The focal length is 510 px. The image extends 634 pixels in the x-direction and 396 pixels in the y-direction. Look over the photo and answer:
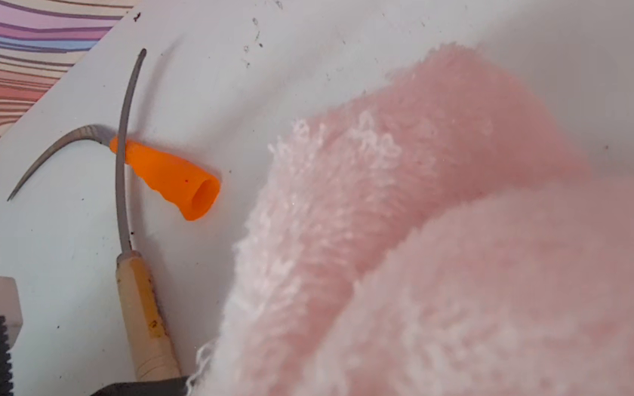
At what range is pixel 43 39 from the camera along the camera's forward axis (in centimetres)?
56.5

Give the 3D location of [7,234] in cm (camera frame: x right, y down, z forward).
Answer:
(-29.7, 3.1, 50.7)

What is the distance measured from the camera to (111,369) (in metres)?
0.352

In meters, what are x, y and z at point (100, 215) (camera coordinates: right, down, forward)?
(-0.176, 0.011, 0.426)

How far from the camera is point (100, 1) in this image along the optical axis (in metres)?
0.550

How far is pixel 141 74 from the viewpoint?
1.539 ft

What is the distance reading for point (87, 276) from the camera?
405 millimetres

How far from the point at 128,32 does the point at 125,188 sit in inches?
7.13

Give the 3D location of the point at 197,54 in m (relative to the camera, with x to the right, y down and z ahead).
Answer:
(-0.100, -0.114, 0.425)

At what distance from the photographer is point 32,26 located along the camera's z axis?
553 mm

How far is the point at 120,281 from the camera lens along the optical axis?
0.349m

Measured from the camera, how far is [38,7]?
539 millimetres

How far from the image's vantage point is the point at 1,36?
1.813 ft
